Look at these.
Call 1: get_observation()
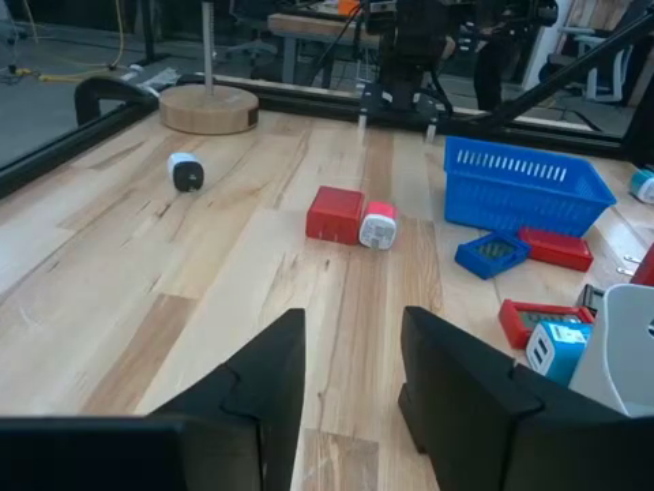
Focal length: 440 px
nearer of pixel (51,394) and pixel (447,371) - pixel (447,371)
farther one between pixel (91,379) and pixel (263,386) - pixel (91,379)
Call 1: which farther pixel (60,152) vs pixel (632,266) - pixel (60,152)
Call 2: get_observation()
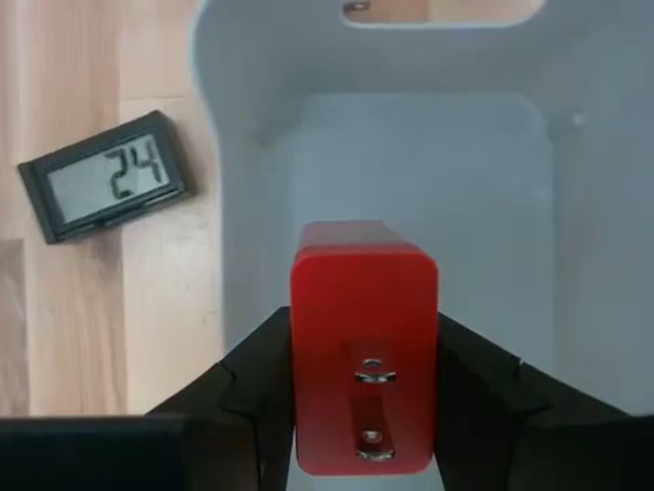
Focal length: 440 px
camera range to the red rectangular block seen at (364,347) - 9 centimetres
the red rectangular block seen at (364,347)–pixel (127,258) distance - 14 centimetres
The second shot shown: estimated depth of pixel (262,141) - 19 centimetres
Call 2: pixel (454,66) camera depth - 17 centimetres
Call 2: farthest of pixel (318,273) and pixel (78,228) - pixel (78,228)
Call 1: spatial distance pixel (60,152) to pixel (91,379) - 34 centimetres
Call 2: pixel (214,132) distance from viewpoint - 13 centimetres
